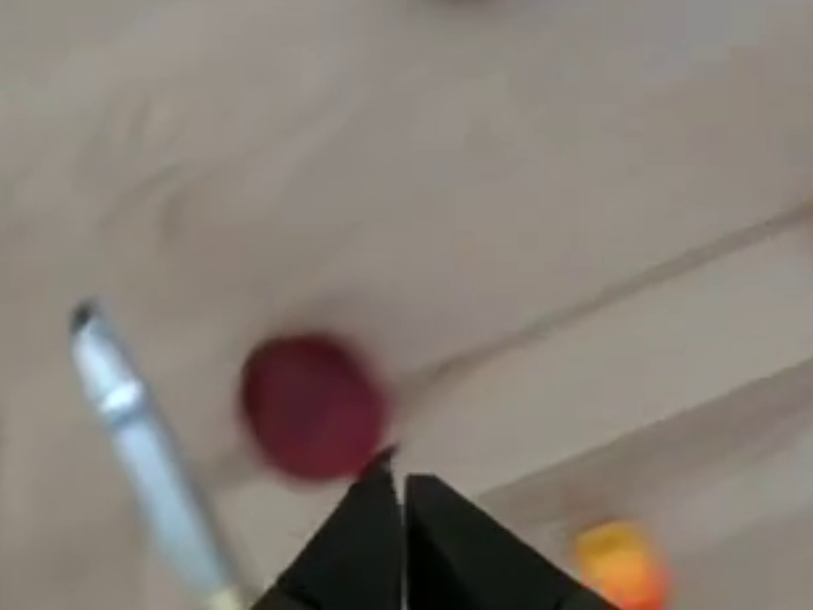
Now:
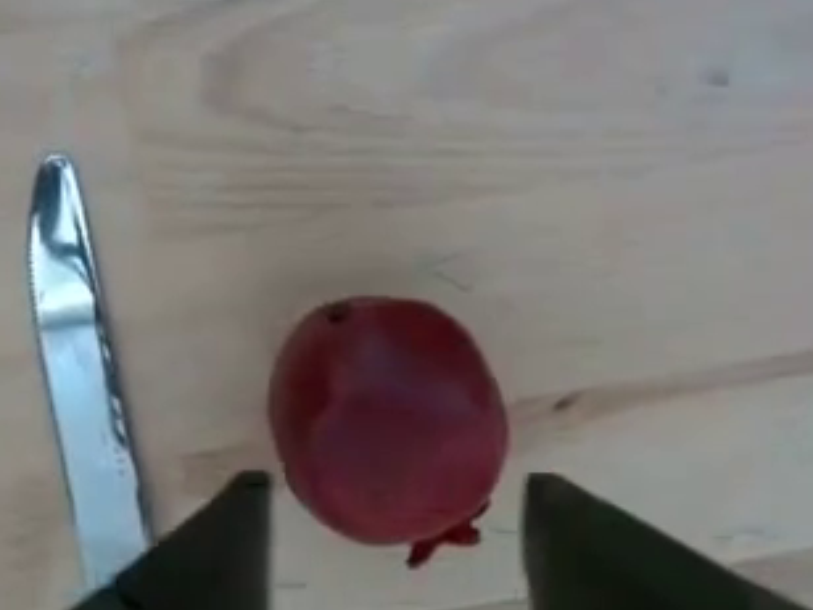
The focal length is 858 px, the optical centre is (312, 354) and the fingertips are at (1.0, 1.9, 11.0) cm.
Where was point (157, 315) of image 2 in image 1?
[171, 371]
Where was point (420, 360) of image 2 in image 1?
[312, 372]
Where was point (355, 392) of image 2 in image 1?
[276, 398]
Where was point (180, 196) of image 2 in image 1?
[165, 296]
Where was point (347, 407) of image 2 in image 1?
[274, 408]
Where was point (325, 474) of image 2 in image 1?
[277, 448]
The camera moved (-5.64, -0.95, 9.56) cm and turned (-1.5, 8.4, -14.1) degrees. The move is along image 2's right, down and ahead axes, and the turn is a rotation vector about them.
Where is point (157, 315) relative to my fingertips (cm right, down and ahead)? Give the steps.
Match in image 1: (171, 371)
Lens distortion: small
Corrected for the turn = (171, 371) rotated by (1.5, -8.4, 14.1) degrees = (42, 297)
Parallax in x = 42 - 157 = -115 px
Pixels from centre = 42 - 312 = -270 px
Depth = (focal length * move right - pixels from centre * move ahead) / parallax = (858 * (-5.64) - (-270) * 9.56) / (-115) = (-4839.12 - (-2581.2)) / (-115) = -2257.92 / (-115) = 19.6 cm
Right of the camera = (x - centre x) * depth / focal length = (157 - 312) * 19.6 / 858 = -3.5 cm
Down from the camera = (y - centre y) * depth / focal length = (315 - 354) * 19.6 / 858 = -0.9 cm
Offset = (right, down, depth) - fingertips = (-3.5, -0.9, 19.6) - (1.0, 1.9, 11.0) = (-4.5, -2.8, 8.6) cm
Would the fingertips close on that exact spot? no
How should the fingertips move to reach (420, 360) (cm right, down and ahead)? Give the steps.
Match in image 1: (312, 372)
Lens distortion: small
Corrected for the turn = (312, 372) rotated by (1.5, -8.4, 14.1) degrees = (185, 334)
Parallax in x = 185 - 420 = -235 px
Pixels from centre = 185 - 312 = -127 px
Depth = (focal length * move right - pixels from centre * move ahead) / parallax = (858 * (-5.64) - (-127) * 9.56) / (-235) = (-4839.12 - (-1214.12)) / (-235) = -3625 / (-235) = 15.4 cm
Right of the camera = (x - centre x) * depth / focal length = (420 - 312) * 15.4 / 858 = 1.9 cm
Down from the camera = (y - centre y) * depth / focal length = (360 - 354) * 15.4 / 858 = 0.1 cm
Offset = (right, down, depth) - fingertips = (1.9, 0.1, 15.4) - (1.0, 1.9, 11.0) = (0.9, -1.8, 4.4) cm
Would the fingertips close on that exact spot? no
